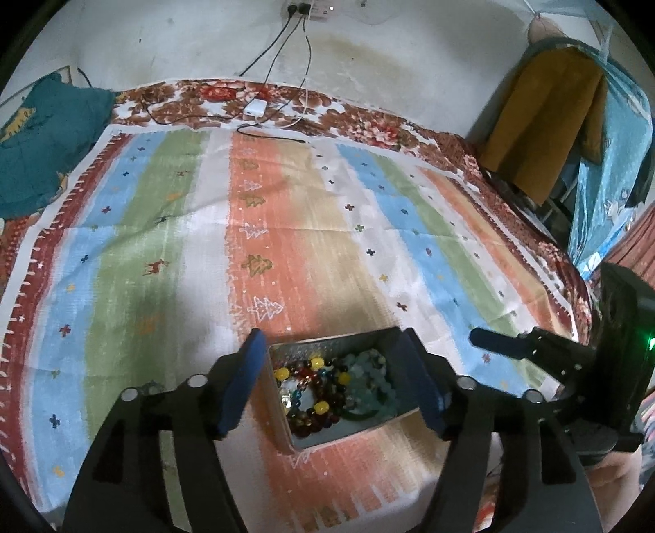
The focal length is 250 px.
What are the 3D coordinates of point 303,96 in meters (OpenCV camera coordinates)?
(-0.108, -0.669, 0.796)

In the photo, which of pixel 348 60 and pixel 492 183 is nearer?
pixel 348 60

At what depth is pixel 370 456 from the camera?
0.672 feet

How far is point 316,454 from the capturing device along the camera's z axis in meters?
0.197

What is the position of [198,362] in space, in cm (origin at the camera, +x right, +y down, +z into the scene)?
(-13.4, 9.1, 21.6)

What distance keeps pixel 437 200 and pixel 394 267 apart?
41.7 centimetres

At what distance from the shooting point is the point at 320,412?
0.704 feet

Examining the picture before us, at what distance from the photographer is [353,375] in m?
0.261

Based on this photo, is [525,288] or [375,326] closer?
[375,326]

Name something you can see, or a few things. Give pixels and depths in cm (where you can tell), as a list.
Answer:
- striped cloth (287, 229): 39.3 cm
- multicolour bead bracelet (315, 390)
- teal pillow (44, 134)
- floral bedsheet (369, 119): 89.8 cm
- small open metal tin (323, 344): 22.9 cm

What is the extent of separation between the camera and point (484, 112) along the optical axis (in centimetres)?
106.3

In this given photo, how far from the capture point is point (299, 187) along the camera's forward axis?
478mm

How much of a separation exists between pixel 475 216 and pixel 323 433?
2.685ft

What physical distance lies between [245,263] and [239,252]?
21mm

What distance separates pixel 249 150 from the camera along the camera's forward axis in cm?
51.7

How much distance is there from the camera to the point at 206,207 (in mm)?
350

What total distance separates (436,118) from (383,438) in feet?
4.555

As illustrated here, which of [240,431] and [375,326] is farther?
[375,326]
